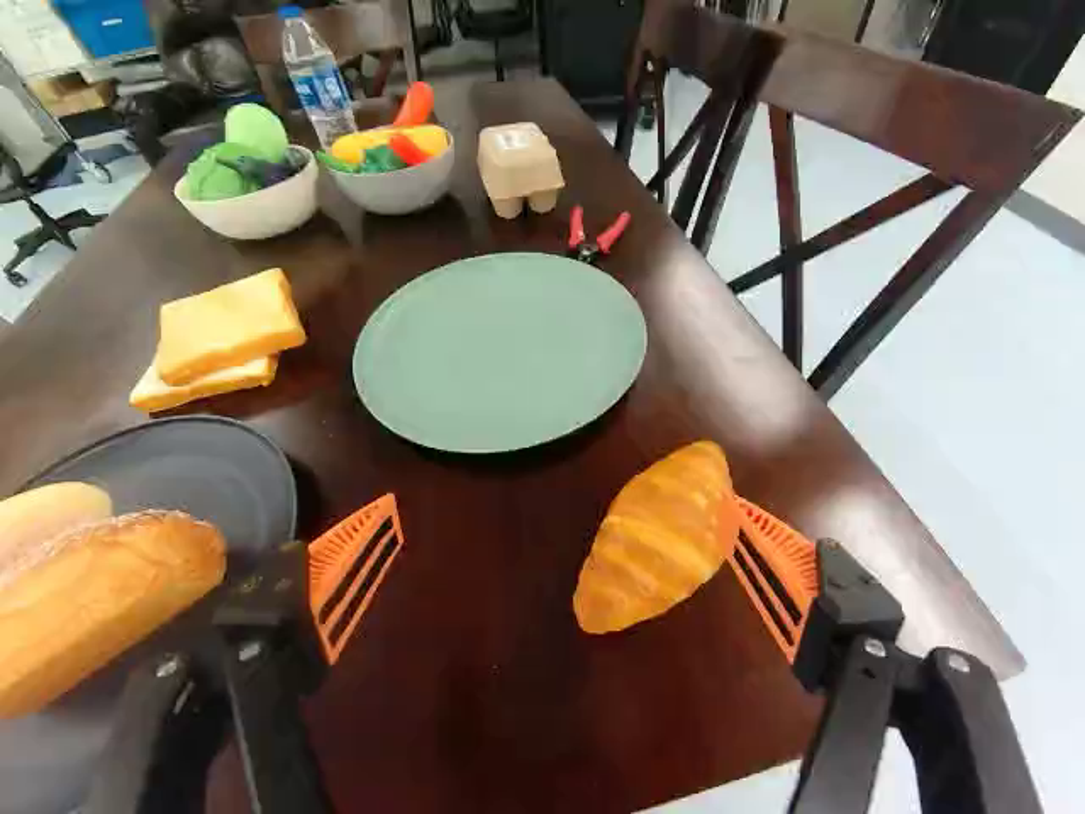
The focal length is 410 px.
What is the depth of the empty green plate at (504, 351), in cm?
34.6
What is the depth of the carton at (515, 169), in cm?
49.7
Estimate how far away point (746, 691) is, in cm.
20.6
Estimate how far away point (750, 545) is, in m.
0.154
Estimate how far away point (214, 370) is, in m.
0.340
